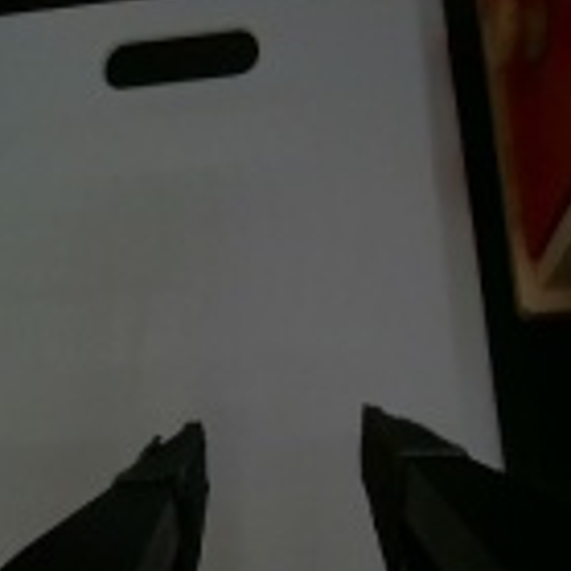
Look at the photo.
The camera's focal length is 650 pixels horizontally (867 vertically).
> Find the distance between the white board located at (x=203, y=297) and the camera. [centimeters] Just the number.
28.2
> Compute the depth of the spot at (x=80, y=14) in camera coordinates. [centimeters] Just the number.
33.0
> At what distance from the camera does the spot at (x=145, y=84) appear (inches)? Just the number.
12.4
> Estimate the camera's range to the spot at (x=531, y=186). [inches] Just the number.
10.9
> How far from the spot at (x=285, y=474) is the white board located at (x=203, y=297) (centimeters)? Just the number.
6.9
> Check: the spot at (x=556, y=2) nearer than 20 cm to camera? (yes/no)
no
